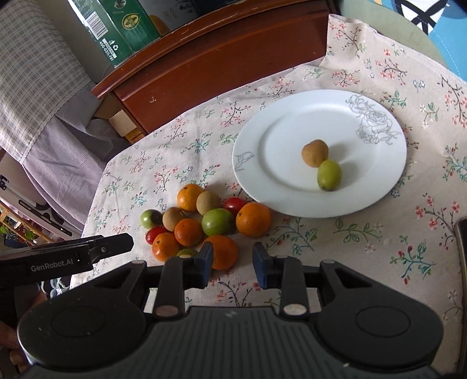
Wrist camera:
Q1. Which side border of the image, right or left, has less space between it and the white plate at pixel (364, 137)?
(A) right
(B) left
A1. (A) right

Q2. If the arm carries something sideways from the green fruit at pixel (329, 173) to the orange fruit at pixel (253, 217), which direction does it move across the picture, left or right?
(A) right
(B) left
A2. (B) left

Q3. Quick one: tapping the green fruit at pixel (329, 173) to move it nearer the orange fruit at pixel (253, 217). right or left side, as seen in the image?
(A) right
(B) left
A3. (A) right

